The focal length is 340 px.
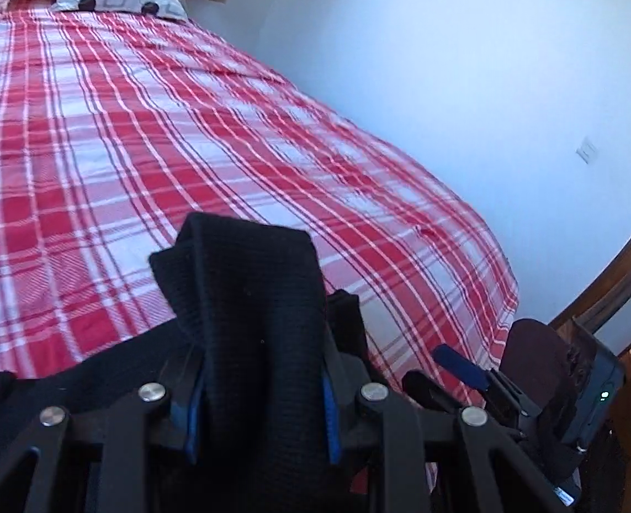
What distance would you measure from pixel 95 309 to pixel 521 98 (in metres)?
1.65

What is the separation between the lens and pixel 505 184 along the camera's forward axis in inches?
52.90

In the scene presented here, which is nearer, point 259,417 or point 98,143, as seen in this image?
point 259,417

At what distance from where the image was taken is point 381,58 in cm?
155.3

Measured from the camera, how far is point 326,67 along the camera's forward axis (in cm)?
175.9

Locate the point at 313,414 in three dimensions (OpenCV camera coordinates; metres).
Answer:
(0.001, 0.045, 0.089)

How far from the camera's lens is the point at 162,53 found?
0.69 m

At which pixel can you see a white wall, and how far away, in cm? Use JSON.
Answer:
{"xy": [467, 32], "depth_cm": 123.4}

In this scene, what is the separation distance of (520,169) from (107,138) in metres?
1.54

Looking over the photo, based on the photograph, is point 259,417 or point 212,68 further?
point 212,68

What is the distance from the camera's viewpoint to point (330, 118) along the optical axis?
0.85m

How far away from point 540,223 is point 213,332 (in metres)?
1.61

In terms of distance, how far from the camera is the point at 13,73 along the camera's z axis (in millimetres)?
358

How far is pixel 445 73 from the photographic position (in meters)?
1.38

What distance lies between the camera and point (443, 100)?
1427 millimetres

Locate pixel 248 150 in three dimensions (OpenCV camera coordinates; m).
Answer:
(-0.101, -0.165, 0.499)

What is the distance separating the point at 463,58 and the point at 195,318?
1707 millimetres

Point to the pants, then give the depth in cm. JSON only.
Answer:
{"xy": [252, 286], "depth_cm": 10.8}

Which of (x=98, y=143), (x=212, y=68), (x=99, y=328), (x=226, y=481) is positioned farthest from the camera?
(x=212, y=68)
